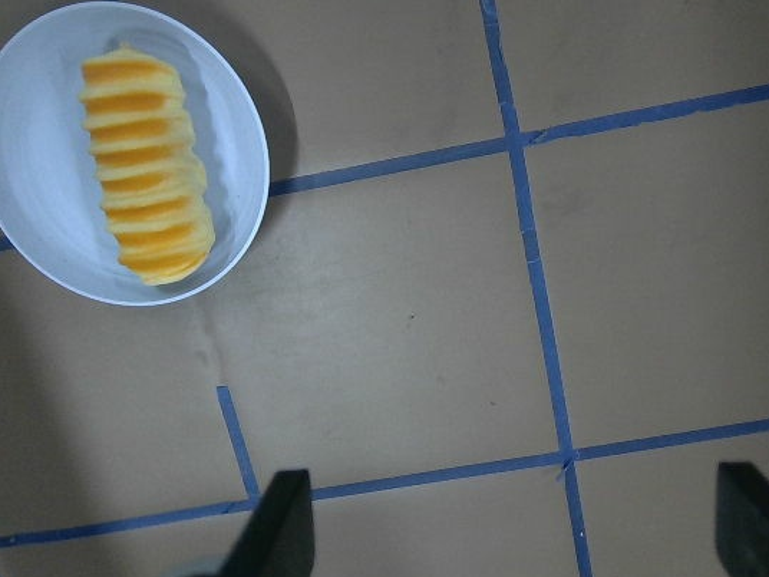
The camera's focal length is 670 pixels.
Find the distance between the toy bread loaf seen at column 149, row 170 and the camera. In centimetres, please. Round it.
42

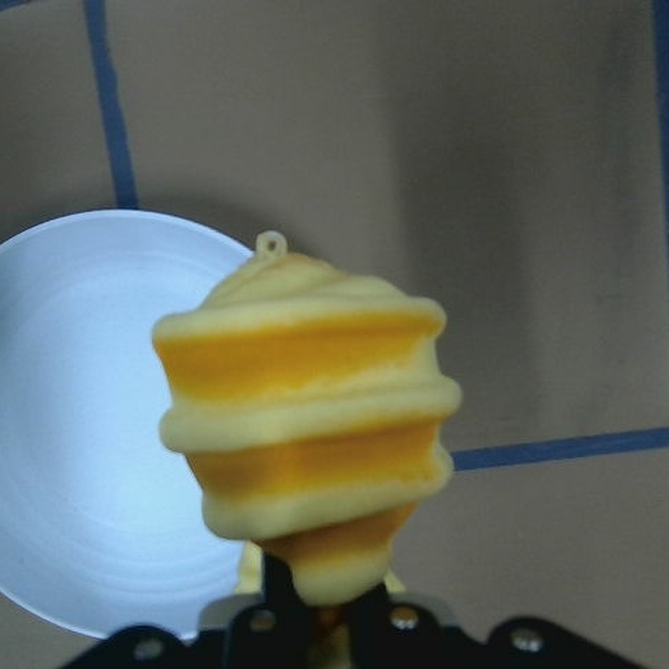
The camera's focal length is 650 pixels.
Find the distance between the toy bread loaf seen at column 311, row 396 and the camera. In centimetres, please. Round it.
12

